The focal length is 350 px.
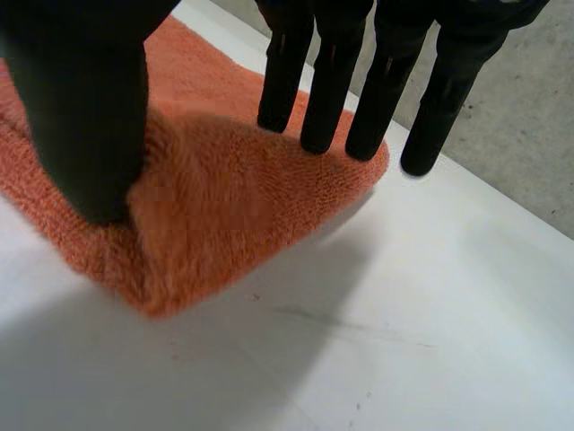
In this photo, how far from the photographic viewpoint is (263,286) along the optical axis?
233 millimetres

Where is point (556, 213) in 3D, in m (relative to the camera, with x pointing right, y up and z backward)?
(0.395, -0.001, -0.506)

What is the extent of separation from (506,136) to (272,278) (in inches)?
17.98

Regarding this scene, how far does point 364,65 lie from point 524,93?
23.7cm

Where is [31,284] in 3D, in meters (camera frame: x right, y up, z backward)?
(-0.129, -0.037, -0.179)

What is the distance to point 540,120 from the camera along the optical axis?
0.487 metres

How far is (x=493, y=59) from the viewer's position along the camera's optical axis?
0.494m

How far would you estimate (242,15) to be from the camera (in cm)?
66.4

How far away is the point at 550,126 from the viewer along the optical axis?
483 mm

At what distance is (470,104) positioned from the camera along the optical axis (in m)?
0.523

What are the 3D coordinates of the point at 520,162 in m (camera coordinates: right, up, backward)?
(0.346, 0.074, -0.511)

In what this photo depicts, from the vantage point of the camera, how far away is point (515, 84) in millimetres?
490

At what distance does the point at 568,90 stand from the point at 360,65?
0.290 m

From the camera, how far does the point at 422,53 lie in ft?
1.762

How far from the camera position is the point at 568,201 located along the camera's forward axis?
0.496 m
